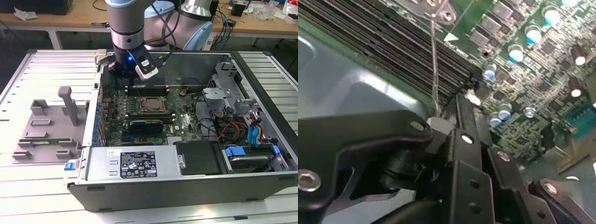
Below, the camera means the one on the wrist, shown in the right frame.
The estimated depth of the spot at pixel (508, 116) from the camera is 0.23m.
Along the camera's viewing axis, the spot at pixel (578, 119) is 0.22m out.
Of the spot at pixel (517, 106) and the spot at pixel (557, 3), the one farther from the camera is the spot at pixel (517, 106).
